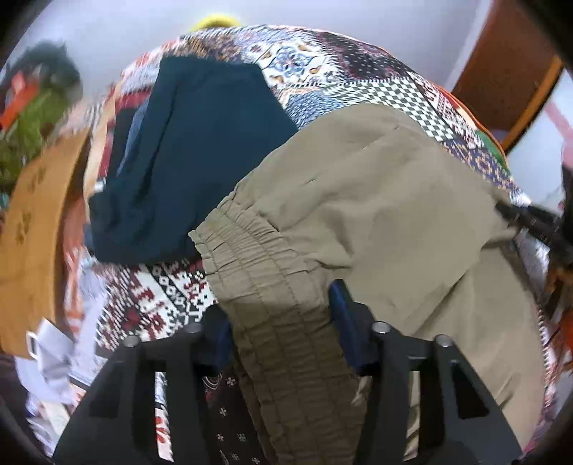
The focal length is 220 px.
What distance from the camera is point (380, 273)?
4.59 inches

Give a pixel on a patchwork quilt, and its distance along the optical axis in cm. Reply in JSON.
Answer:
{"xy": [322, 72], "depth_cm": 38.0}

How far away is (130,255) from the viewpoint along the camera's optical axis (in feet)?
0.559

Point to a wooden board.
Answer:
(32,229)

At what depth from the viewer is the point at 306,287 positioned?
4.43 inches

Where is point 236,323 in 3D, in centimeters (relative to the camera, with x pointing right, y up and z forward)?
(-2.6, -4.8, 10.4)

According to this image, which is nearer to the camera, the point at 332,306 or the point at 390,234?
the point at 332,306

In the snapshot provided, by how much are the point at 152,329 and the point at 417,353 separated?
221 mm

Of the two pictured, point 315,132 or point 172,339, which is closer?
point 172,339

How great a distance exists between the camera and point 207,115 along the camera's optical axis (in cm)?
23.7

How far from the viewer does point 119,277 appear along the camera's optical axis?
0.181 m

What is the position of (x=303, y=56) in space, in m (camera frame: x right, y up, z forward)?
(0.036, 0.394, 0.383)

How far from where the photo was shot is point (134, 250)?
0.560 feet

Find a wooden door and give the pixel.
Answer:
(509,61)

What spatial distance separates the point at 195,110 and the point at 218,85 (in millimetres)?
65

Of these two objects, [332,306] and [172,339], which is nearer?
[172,339]

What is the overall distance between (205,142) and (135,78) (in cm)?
33.6

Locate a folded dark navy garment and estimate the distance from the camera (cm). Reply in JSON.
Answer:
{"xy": [201, 150], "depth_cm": 21.7}

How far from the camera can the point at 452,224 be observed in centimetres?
12.7

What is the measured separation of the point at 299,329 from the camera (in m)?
0.101

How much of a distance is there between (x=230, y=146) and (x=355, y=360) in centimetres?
23.2

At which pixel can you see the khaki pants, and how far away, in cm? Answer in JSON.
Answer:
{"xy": [376, 215], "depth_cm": 13.0}
